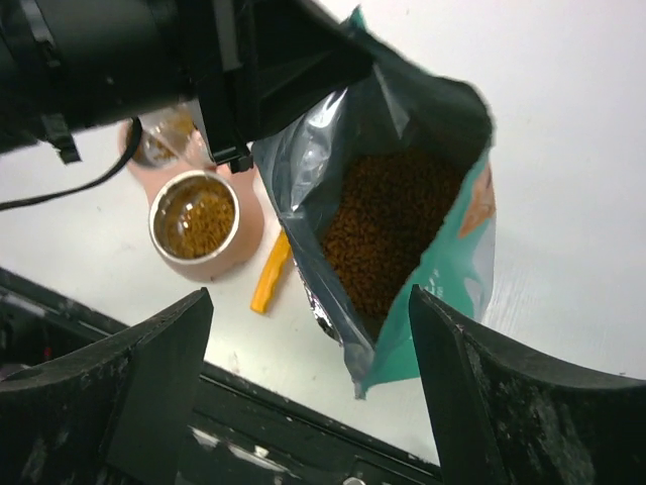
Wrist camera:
The separation between the fingertips and the bag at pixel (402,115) measures 0.137m.
